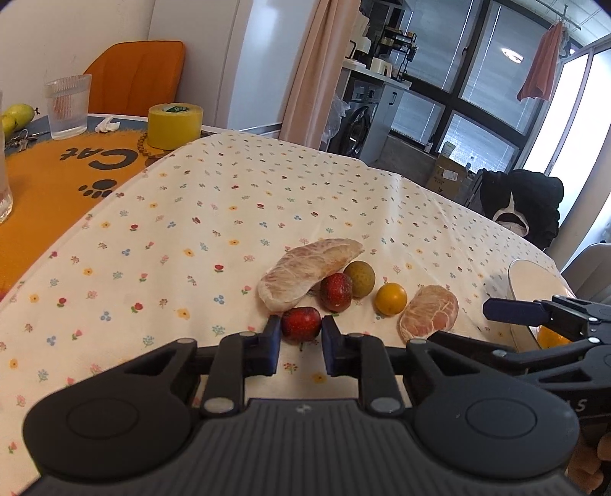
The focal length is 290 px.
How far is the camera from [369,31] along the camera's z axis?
2.005 meters

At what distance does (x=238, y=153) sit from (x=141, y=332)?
0.891 feet

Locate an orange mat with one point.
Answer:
[57,171]

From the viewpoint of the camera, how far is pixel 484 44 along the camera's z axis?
163.3cm

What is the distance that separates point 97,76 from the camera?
0.667m

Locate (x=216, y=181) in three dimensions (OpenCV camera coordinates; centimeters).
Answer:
(-9.1, -7.7, 28.2)

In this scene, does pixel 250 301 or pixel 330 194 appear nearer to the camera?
pixel 250 301

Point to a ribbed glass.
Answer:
(68, 107)

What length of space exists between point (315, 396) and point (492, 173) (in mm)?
1275

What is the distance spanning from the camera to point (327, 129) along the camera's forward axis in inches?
53.54

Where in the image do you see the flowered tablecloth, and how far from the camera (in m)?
[229,198], 0.270 m

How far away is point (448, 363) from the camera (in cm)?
8.1

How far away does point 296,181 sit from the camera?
0.335 m

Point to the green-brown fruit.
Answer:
(359,278)

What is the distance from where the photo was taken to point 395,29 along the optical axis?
1.938m

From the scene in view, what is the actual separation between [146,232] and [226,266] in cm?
7.2

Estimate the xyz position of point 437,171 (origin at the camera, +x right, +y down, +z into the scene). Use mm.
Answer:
(1149, -721, 2164)

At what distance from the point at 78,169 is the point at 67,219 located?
0.109m

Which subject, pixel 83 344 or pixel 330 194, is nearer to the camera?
pixel 83 344

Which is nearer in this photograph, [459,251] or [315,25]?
[459,251]

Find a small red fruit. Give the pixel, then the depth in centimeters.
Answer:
(301, 324), 15.4 centimeters

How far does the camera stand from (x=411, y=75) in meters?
2.187
